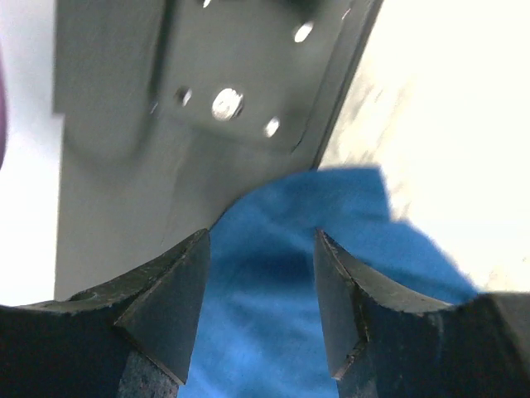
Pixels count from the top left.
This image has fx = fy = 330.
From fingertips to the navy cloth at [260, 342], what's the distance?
3.3 inches
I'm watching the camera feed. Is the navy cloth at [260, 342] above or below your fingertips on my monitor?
below
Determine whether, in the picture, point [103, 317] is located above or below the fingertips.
below
